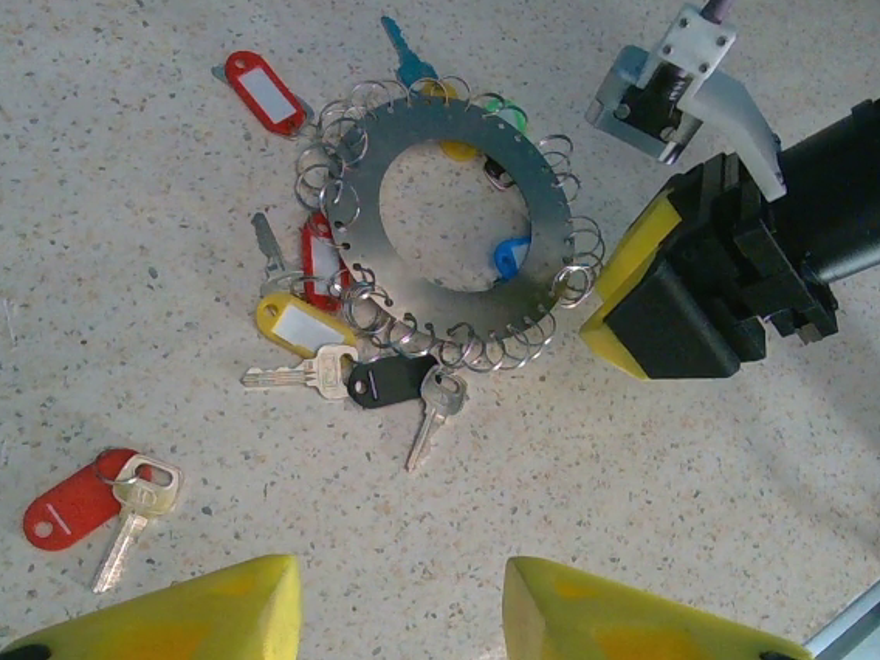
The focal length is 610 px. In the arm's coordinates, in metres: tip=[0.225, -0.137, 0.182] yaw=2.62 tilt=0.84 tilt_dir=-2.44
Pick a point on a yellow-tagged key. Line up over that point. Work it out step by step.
Yellow-tagged key: pixel (298, 327)
Where the gripper would land: (255, 563)
Error right in the picture ~ 0.011 m
Error up in the picture ~ 0.102 m
Picture right, in the arm's axes = (cos(yaw), sin(yaw)) = (cos(2.62), sin(2.62)) = (-0.867, 0.498)
Picture up, in the arm's axes = (-sin(yaw), cos(yaw)) = (-0.498, -0.867)
Move = error right * picture right + error up * picture up = 0.011 * (-0.867, 0.498) + 0.102 * (-0.498, -0.867) = (-0.060, -0.083) m
New position = tip + move = (0.225, -0.137) + (-0.060, -0.083) = (0.165, -0.220) m
Length of the move = sqrt((-0.060)**2 + (-0.083)**2) = 0.102 m
Lined up already (within 0.02 m)? 0.102 >= 0.02, so no
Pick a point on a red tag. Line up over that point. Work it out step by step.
Red tag: pixel (262, 90)
Where the gripper would land: (255, 563)
Error right in the picture ~ -0.014 m
Error up in the picture ~ 0.225 m
Picture right, in the arm's axes = (cos(yaw), sin(yaw)) = (cos(2.62), sin(2.62)) = (-0.867, 0.498)
Picture up, in the arm's axes = (-sin(yaw), cos(yaw)) = (-0.498, -0.867)
Move = error right * picture right + error up * picture up = -0.014 * (-0.867, 0.498) + 0.225 * (-0.498, -0.867) = (-0.100, -0.202) m
New position = tip + move = (0.225, -0.137) + (-0.100, -0.202) = (0.125, -0.339) m
Length of the move = sqrt((-0.100)**2 + (-0.202)**2) = 0.225 m
Lined up already (within 0.02 m)? 0.225 >= 0.02, so no
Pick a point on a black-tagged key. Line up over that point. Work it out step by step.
Black-tagged key: pixel (391, 381)
Where the gripper would land: (255, 563)
Error right in the picture ~ 0.056 m
Error up in the picture ~ 0.081 m
Picture right, in the arm's axes = (cos(yaw), sin(yaw)) = (cos(2.62), sin(2.62)) = (-0.867, 0.498)
Picture up, in the arm's axes = (-sin(yaw), cos(yaw)) = (-0.498, -0.867)
Move = error right * picture right + error up * picture up = 0.056 * (-0.867, 0.498) + 0.081 * (-0.498, -0.867) = (-0.089, -0.042) m
New position = tip + move = (0.225, -0.137) + (-0.089, -0.042) = (0.136, -0.179) m
Length of the move = sqrt((-0.089)**2 + (-0.042)**2) = 0.098 m
Lined up already (within 0.02 m)? 0.098 >= 0.02, so no
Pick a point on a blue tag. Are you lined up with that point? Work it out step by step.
Blue tag: pixel (513, 257)
Where the gripper would land: (255, 563)
Error right in the picture ~ 0.121 m
Error up in the picture ~ 0.154 m
Picture right, in the arm's axes = (cos(yaw), sin(yaw)) = (cos(2.62), sin(2.62)) = (-0.867, 0.498)
Picture up, in the arm's axes = (-sin(yaw), cos(yaw)) = (-0.498, -0.867)
Move = error right * picture right + error up * picture up = 0.121 * (-0.867, 0.498) + 0.154 * (-0.498, -0.867) = (-0.182, -0.073) m
New position = tip + move = (0.225, -0.137) + (-0.182, -0.073) = (0.043, -0.210) m
Length of the move = sqrt((-0.182)**2 + (-0.073)**2) = 0.196 m
Lined up (within 0.02 m)? 0.196 >= 0.02, so no
